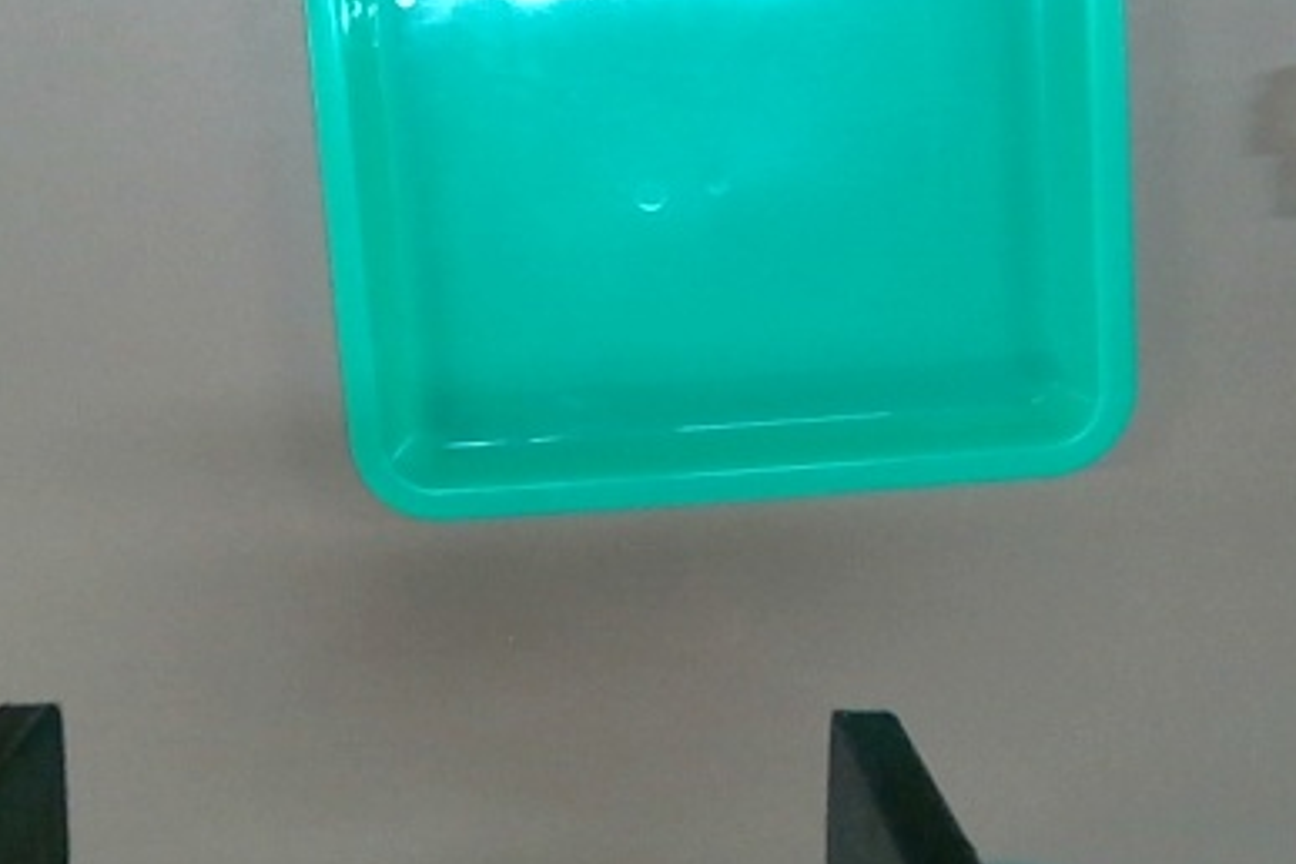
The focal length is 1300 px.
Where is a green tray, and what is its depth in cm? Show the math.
Position in the image: (728, 192)
Edge pixels: (331, 214), (1125, 148)
Apparent size = √((1125 - 331)² + (214 - 148)²) = 797 px
True size ≈ 33.2 cm
Distance = focal length · true size / apparent size = 1300 · 33.2 / 797 = 54.2 cm
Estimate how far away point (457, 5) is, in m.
0.560
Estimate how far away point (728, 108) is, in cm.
56.3
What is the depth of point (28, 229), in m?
0.581
